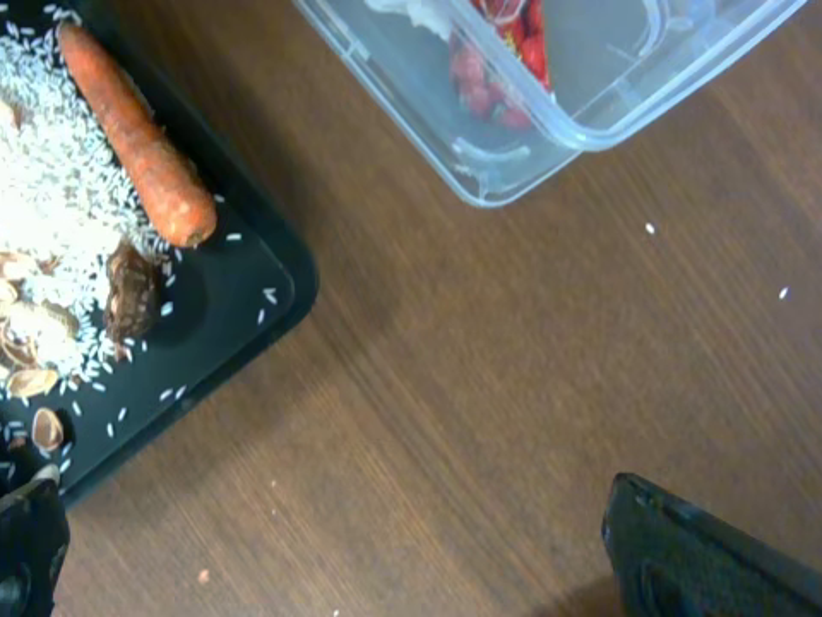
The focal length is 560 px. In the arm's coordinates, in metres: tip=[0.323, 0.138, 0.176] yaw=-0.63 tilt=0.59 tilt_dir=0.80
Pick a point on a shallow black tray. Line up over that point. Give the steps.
Shallow black tray: at (211, 336)
Going straight down, the gripper lands at: (301, 423)
Offset right in the picture ≈ -0.046 m
Offset up in the picture ≈ 0.042 m
Picture right, in the arm's axes = (cos(yaw), sin(yaw)) = (cos(-0.63), sin(-0.63)) = (0.808, -0.589)
Picture up, in the arm's axes = (-sin(yaw), cos(yaw)) = (0.589, 0.808)
Move = offset right · picture right + offset up · picture up = -0.046 · (0.808, -0.589) + 0.042 · (0.589, 0.808) = (-0.012, 0.061) m
Target = tip + move = (0.323, 0.138) + (-0.012, 0.061) = (0.311, 0.199) m
Length of the move = √((-0.012)² + 0.061²) = 0.062 m
Lined up to begin with (within 0.02 m)? 0.062 ≥ 0.02, so no
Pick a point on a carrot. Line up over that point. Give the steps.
Carrot: at (177, 199)
Going straight down, the gripper lands at: (301, 423)
Offset right in the picture ≈ -0.059 m
Offset up in the picture ≈ 0.102 m
Picture right, in the arm's axes = (cos(yaw), sin(yaw)) = (cos(-0.63), sin(-0.63)) = (0.808, -0.589)
Picture up, in the arm's axes = (-sin(yaw), cos(yaw)) = (0.589, 0.808)
Move = offset right · picture right + offset up · picture up = -0.059 · (0.808, -0.589) + 0.102 · (0.589, 0.808) = (0.012, 0.117) m
Target = tip + move = (0.323, 0.138) + (0.012, 0.117) = (0.335, 0.255) m
Length of the move = √(0.012² + 0.117²) = 0.118 m
Lined up to begin with (within 0.02 m)? 0.118 ≥ 0.02, so no
